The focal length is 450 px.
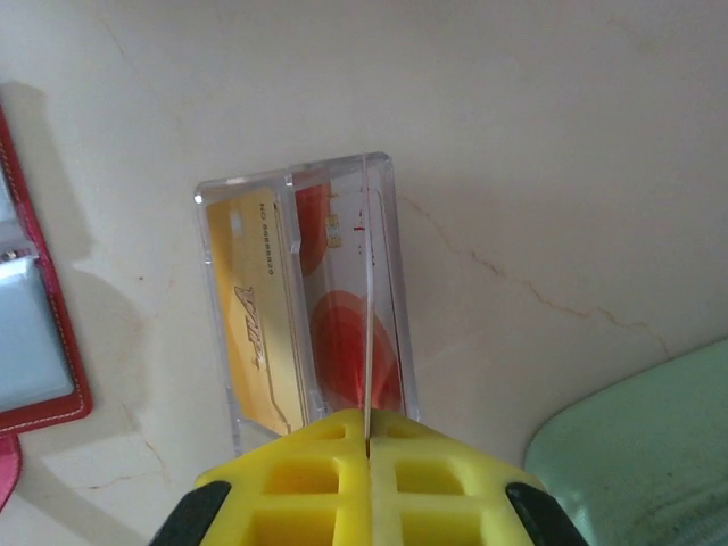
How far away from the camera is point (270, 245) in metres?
0.153

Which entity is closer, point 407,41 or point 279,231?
point 279,231

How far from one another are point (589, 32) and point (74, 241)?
24.3 cm

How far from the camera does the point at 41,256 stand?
195 millimetres

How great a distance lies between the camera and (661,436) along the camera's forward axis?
0.529 feet

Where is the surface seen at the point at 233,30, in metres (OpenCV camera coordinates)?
(-0.054, -0.103, 0.189)

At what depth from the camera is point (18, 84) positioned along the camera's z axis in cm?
19.1

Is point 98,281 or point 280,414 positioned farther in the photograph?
point 98,281

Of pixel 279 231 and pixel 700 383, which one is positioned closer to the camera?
pixel 279 231

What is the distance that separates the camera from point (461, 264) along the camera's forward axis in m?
0.199

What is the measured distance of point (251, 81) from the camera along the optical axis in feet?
0.625

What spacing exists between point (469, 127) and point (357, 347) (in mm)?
110

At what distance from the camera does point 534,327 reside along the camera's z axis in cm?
20.2

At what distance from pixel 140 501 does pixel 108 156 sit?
160 mm

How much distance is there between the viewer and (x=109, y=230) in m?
0.197

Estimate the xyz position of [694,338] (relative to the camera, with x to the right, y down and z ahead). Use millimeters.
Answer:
(152, 30, 202)

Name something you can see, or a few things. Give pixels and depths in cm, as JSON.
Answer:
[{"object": "green pouch", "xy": [648, 454], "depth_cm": 15.8}]

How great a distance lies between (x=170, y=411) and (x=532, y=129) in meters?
0.206
